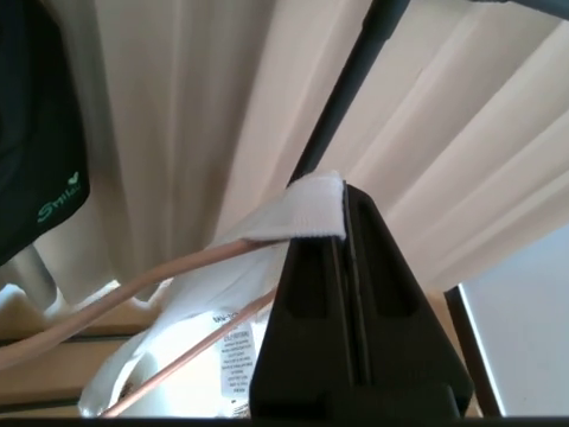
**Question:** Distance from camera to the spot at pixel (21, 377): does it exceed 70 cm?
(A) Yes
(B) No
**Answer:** (A)

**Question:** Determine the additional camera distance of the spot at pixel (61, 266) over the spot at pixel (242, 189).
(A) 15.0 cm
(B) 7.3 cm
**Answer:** (A)

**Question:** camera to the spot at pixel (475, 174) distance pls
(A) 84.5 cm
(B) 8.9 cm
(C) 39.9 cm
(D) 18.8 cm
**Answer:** (A)

